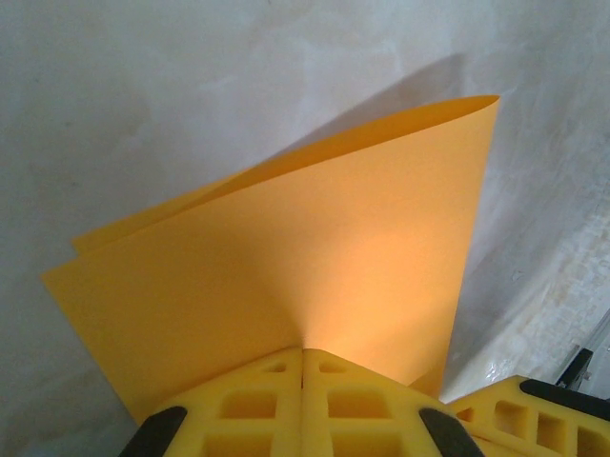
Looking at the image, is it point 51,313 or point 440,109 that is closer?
point 51,313

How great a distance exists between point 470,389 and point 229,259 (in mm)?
188

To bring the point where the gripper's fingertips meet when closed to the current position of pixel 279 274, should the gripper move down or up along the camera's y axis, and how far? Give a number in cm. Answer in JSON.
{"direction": "up", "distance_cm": 2.6}

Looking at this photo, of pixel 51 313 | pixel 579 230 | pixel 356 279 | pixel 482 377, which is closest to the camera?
pixel 51 313

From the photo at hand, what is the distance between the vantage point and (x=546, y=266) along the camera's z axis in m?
0.212

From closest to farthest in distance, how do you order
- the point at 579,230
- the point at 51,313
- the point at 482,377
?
the point at 51,313 → the point at 482,377 → the point at 579,230

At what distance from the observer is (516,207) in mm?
152

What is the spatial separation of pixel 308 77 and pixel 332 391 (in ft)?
0.192

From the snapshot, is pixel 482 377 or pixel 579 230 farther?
pixel 579 230

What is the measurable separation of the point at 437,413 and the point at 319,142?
2.09 inches

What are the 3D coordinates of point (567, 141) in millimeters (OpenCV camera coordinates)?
(120, -40, 166)

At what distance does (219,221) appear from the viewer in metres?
0.062

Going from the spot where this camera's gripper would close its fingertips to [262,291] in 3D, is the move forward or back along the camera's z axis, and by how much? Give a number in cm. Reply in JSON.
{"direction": "back", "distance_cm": 2.0}

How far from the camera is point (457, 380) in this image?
180 mm

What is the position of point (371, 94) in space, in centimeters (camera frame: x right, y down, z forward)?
(1.5, -2.9, 7.9)

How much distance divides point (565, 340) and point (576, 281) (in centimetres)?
9.5

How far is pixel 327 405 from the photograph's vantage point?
0.066 metres

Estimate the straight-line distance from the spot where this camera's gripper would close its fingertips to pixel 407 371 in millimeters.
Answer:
55

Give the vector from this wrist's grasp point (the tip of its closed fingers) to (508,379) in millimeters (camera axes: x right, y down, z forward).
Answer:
(77, 21, 44)

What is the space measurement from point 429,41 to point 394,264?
2.10 inches

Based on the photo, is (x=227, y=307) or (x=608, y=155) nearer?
(x=227, y=307)

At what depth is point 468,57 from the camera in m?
0.096

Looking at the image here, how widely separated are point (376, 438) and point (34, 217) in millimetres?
59

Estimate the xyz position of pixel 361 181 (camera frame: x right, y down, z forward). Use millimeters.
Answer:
(13, -10, 76)

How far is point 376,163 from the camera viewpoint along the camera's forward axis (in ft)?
0.251

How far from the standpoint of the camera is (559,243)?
215 millimetres

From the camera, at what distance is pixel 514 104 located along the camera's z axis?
12.1 cm
